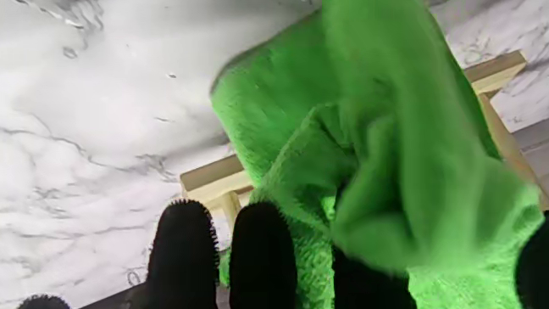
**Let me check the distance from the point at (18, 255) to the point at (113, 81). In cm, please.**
19.4

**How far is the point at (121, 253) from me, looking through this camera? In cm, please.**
43.4

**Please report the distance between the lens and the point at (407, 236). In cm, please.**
10.4

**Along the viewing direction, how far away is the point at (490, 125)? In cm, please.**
43.8

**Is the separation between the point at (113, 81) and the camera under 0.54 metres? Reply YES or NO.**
YES

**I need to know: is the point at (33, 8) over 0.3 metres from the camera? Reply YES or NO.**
NO

